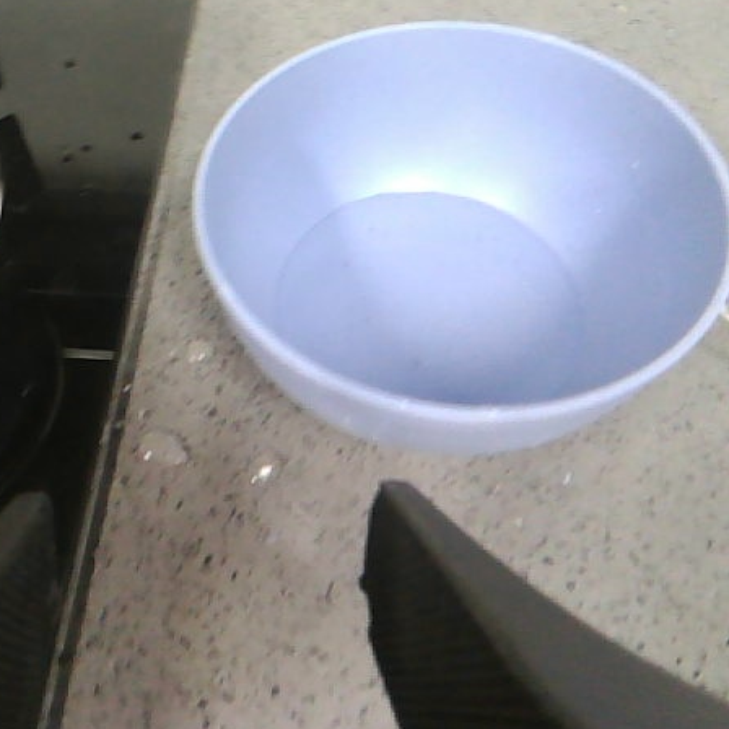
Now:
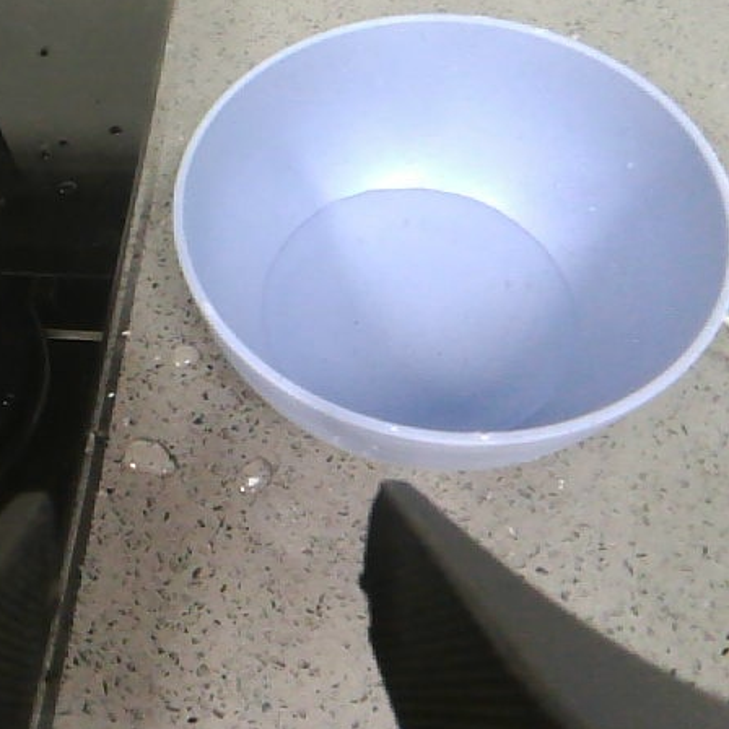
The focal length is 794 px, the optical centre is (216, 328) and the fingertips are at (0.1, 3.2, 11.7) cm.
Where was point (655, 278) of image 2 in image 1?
[659, 273]
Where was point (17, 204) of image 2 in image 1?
[38, 209]
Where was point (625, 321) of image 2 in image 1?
[630, 315]
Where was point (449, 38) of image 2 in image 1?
[458, 44]
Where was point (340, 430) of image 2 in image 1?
[352, 409]
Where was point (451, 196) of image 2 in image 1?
[461, 199]
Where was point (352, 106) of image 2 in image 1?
[365, 110]
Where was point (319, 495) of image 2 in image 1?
[329, 486]
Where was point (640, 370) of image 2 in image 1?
[644, 352]
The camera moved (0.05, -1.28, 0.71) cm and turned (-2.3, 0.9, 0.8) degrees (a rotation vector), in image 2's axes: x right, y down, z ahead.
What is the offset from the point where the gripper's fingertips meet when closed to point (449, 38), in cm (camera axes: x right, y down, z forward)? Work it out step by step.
Match in image 1: (458, 44)
Lens distortion: small
Without the rotation = (458, 44) rotated by (2.3, -0.9, -0.8) degrees = (444, 6)
Parallax in y = 6 - 38 = -32 px
Pixels from centre = 6 - 328 = -322 px
Depth = (focal length * move down - pixels from centre * move ahead) / parallax = (794 * (-1.28) - (-322) * 0.71) / (-32) = (-1016.32 - (-228.62)) / (-32) = -787.7 / (-32) = 24.6 cm
Right of the camera = (x - centre x) * depth / focal length = (449 - 216) * 24.6 / 794 = 7.2 cm
Down from the camera = (y - centre y) * depth / focal length = (38 - 328) * 24.6 / 794 = -9.0 cm
Offset = (right, down, depth) - fingertips = (7.2, -9.0, 24.6) - (0.1, 3.2, 11.7) = (7.1, -12.2, 12.9) cm
Between the fingers? no
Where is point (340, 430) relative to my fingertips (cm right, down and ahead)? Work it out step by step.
Match in image 1: (352, 409)
Lens distortion: small
Without the rotation = (352, 409) rotated by (2.3, -0.9, -0.8) degrees = (340, 375)
Parallax in y = 375 - 430 = -55 px
Pixels from centre = 375 - 328 = 47 px
Depth = (focal length * move down - pixels from centre * move ahead) / parallax = (794 * (-1.28) - 47 * 0.71) / (-55) = (-1016.32 - 33.37) / (-55) = -1049.69 / (-55) = 19.1 cm
Right of the camera = (x - centre x) * depth / focal length = (340 - 216) * 19.1 / 794 = 3.0 cm
Down from the camera = (y - centre y) * depth / focal length = (430 - 328) * 19.1 / 794 = 2.5 cm
Offset = (right, down, depth) - fingertips = (3.0, 2.5, 19.1) - (0.1, 3.2, 11.7) = (2.9, -0.7, 7.4) cm
Between the fingers? no
